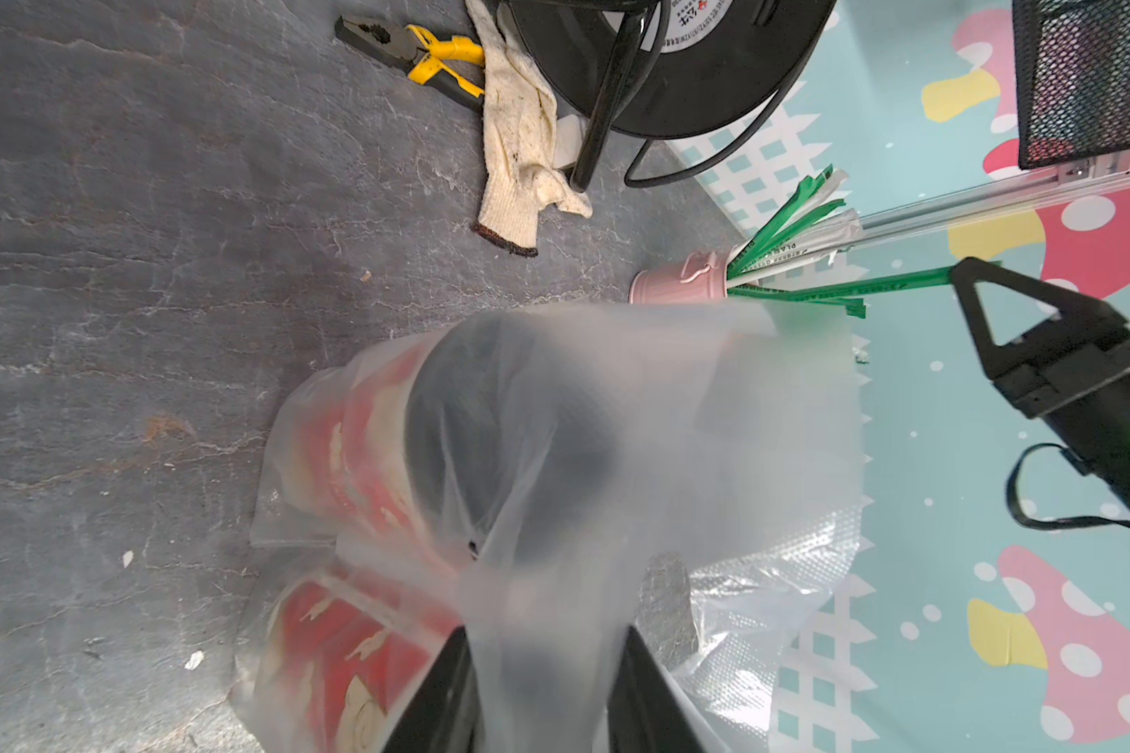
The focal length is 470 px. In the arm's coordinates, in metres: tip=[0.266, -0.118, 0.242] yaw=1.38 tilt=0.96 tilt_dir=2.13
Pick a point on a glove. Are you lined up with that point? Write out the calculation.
Glove: pixel (524, 186)
Where the gripper would land if lowered vertically: (233, 528)
Error right in the image ≈ 0.195 m
Error up in the image ≈ 0.254 m
Image right, in the arm's axes = (cos(yaw), sin(yaw)) = (cos(1.38), sin(1.38)) = (0.190, 0.982)
Image up, in the arm's axes = (-sin(yaw), cos(yaw)) = (-0.982, 0.190)
Move = error right × image right + error up × image up = 0.195 × (0.190, 0.982) + 0.254 × (-0.982, 0.190) = (-0.212, 0.240) m
Target = tip + move = (0.266, -0.118) + (-0.212, 0.240) = (0.054, 0.122) m
Distance to move = √((-0.212)² + 0.240²) = 0.320 m
Lined up (within 0.02 m)? 0.320 ≥ 0.02, so no
